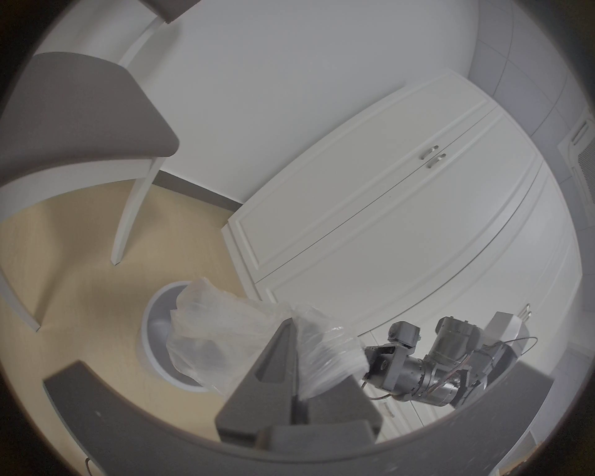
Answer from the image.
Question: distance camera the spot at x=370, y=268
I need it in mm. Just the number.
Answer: 540

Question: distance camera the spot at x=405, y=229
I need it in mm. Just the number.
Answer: 506

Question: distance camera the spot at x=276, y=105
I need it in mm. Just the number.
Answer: 627

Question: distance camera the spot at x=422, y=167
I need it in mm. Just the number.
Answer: 497

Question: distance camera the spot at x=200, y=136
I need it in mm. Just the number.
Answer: 579

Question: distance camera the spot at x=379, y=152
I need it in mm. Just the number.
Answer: 574

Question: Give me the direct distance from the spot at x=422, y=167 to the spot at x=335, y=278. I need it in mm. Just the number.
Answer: 561

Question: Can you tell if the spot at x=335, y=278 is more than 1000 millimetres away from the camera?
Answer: Nope

